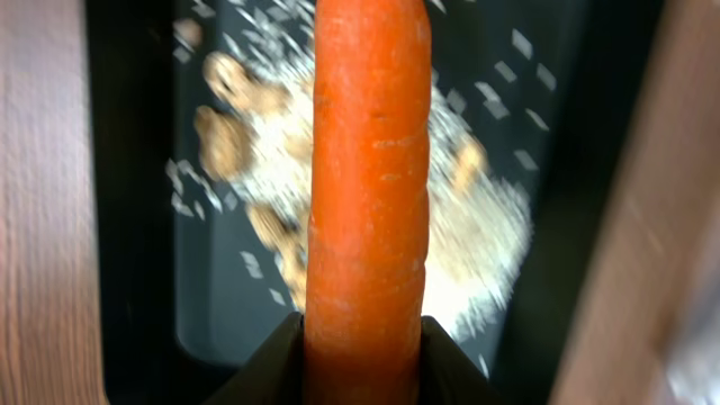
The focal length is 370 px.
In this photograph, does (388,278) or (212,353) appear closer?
(388,278)

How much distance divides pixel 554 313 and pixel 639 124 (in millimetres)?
99

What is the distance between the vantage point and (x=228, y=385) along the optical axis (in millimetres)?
60

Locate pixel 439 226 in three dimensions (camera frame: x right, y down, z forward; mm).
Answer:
(36, 11, 170)

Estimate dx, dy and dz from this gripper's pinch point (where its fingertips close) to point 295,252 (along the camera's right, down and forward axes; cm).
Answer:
(-3.0, -1.1, 7.8)

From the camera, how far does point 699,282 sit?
0.586ft

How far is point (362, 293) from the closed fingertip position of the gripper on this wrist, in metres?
0.028

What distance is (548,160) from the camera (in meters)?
0.164

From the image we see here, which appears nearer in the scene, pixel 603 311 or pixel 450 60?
pixel 450 60

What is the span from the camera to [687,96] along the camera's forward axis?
160 mm

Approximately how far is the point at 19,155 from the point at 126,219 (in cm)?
7.0

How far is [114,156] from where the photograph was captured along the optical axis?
0.141 meters

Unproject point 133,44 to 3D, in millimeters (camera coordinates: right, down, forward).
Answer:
(-89, -62, 142)

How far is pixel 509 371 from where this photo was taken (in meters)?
0.188

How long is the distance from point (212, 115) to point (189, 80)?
18 mm

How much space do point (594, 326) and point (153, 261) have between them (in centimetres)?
22.4

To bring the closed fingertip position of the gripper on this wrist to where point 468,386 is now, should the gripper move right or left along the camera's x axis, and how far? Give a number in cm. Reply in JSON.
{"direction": "right", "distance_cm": 1.9}

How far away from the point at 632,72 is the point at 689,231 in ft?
0.273

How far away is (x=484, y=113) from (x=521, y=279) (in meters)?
0.083

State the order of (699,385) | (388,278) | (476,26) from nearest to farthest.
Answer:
(388,278)
(476,26)
(699,385)

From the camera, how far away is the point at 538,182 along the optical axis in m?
0.167

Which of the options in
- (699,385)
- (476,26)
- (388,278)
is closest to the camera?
(388,278)

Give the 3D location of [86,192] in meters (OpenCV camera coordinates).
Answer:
(-0.133, -0.005, 0.174)

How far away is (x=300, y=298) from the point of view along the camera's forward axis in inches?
7.15

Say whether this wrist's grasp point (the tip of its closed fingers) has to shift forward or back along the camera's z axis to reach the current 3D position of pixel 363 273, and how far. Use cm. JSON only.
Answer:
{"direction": "back", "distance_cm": 2.3}

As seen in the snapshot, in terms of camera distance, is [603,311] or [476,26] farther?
[603,311]

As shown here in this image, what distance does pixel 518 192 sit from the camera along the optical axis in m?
0.168
